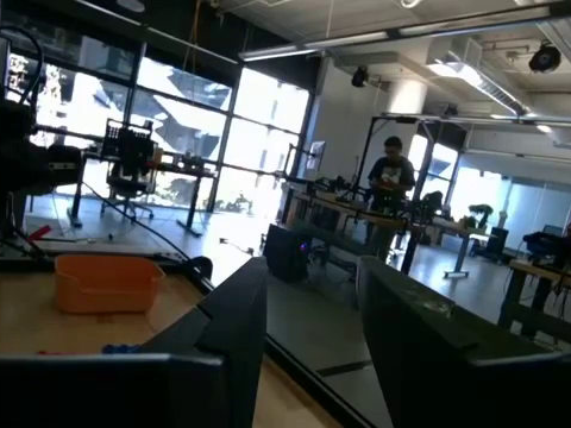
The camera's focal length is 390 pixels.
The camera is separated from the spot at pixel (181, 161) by 14.2 feet.
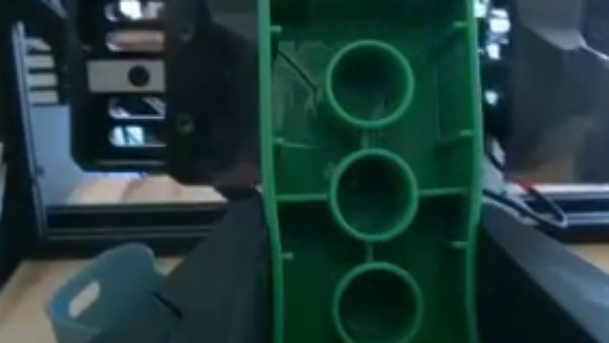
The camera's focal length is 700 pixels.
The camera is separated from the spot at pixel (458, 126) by 0.3 feet.
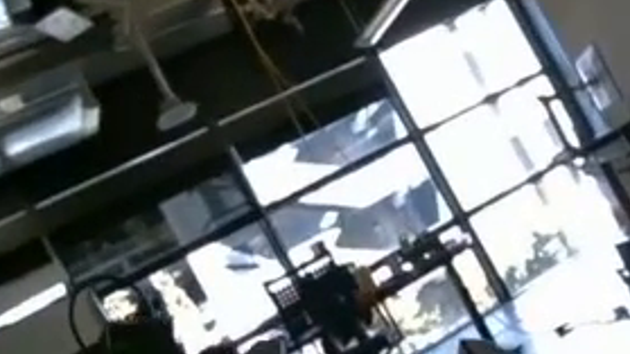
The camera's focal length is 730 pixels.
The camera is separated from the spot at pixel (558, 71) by 15.0 feet.
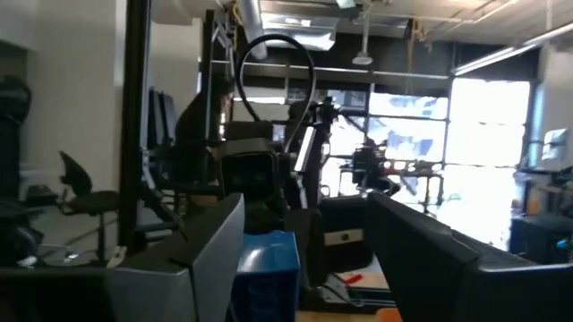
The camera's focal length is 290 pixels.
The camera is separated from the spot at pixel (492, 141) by 13.1 feet.
